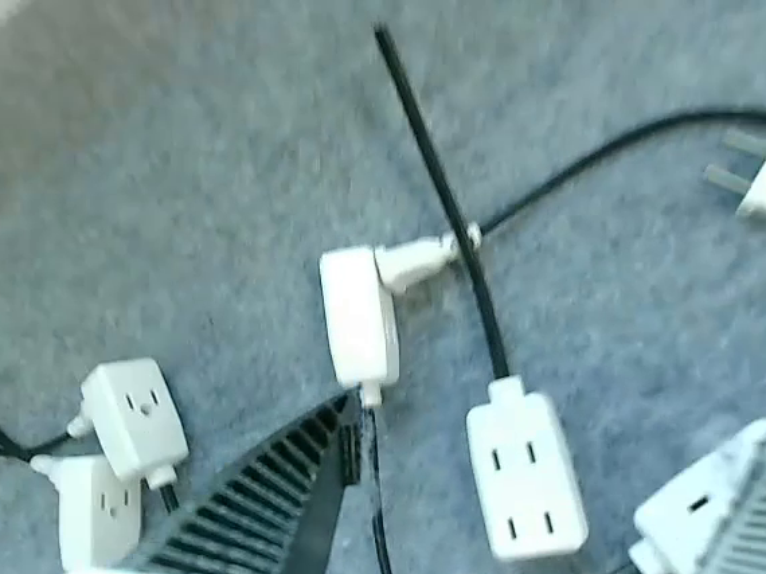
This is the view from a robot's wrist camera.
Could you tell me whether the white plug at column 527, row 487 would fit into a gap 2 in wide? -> Yes.
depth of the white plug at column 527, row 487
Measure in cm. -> Roughly 20.8 cm.
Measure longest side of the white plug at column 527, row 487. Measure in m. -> 0.060 m end to end.
